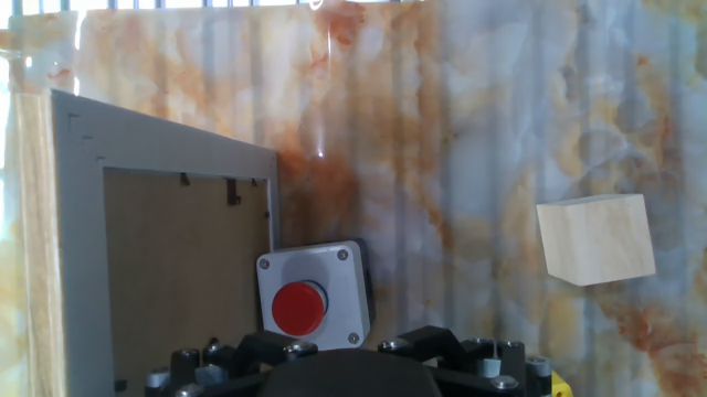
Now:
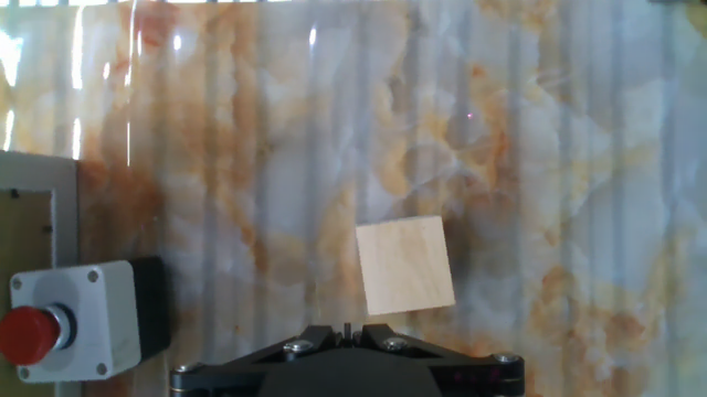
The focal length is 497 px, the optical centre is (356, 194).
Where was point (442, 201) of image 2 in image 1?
[614, 181]
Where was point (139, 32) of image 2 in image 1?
[329, 31]
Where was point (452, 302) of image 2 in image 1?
[652, 272]
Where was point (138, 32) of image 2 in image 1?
[329, 31]
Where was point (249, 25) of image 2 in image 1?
[431, 22]
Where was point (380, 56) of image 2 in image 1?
[554, 48]
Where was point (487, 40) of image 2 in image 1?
[651, 32]
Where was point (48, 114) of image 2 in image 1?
[247, 109]
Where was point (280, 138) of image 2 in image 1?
[463, 126]
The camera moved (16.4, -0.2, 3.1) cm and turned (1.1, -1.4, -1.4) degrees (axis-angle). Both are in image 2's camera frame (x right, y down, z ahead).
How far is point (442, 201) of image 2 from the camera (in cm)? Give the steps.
Same point in image 1: (614, 181)
Lens distortion: small
Without the rotation = (614, 181) rotated by (-1.1, 1.4, 1.4) degrees = (630, 197)
Shift in x = 630 - 442 = 188 px
Pixels from centre = 630 - 356 = 274 px
Depth = (focal length × move right - pixels from centre × move ahead) / shift = (497 × 16.4 - 274 × 3.1) / 188 = (8150.8 - 849.4) / 188 = 7301.4 / 188 = 38.8 cm
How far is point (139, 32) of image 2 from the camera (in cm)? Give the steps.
Same point in image 1: (329, 31)
Lens distortion: small
Without the rotation = (329, 31) rotated by (-1.1, 1.4, 1.4) degrees = (345, 41)
Shift in x = 345 - 139 = 206 px
Pixels from centre = 345 - 356 = -11 px
Depth = (focal length × move right - pixels from centre × move ahead) / shift = (497 × 16.4 - (-11) × 3.1) / 206 = (8150.8 - (-34.1)) / 206 = 8184.9 / 206 = 39.7 cm
